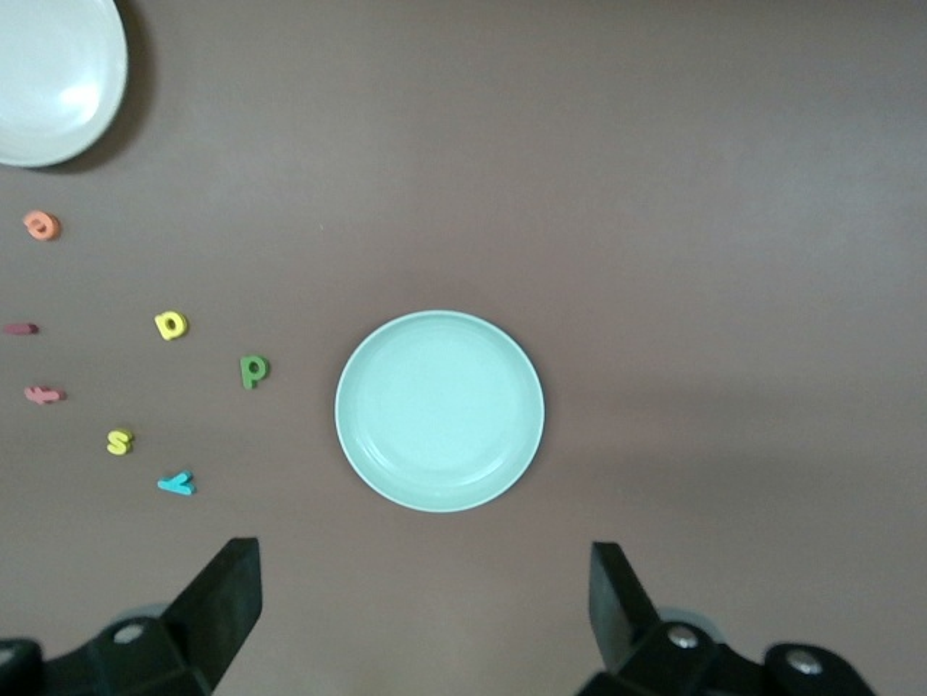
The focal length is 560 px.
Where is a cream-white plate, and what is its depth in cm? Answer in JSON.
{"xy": [51, 74], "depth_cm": 51.1}
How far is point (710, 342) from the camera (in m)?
0.539
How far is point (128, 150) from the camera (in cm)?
52.2
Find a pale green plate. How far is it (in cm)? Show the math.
Location: (441, 411)
Edge pixels: (335, 411), (545, 411)
Apparent size = 545 - 335 = 210 px
True size ≈ 20.1 cm
Depth = focal length · true size / apparent size = 560 · 20.1 / 210 = 53.6 cm
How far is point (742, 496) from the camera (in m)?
0.565
